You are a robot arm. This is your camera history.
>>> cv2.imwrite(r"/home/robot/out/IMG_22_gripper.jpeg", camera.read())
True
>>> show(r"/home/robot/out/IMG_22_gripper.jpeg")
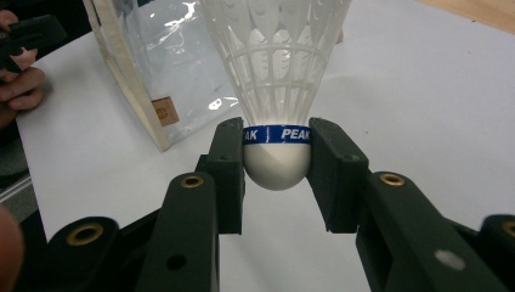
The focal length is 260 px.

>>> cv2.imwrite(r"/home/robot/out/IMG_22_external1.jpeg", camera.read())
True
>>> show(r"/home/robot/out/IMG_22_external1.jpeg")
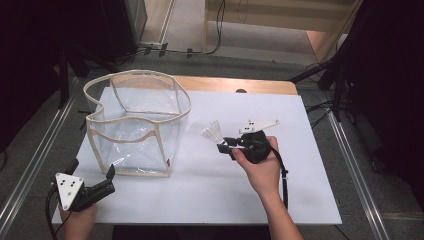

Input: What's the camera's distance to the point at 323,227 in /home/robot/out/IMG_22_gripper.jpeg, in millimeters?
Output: 210
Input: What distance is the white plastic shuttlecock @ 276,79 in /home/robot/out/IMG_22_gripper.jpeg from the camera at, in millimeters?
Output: 99
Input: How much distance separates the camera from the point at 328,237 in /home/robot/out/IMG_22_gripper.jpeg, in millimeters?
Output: 205
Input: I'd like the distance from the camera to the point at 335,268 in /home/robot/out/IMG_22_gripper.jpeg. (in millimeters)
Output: 193
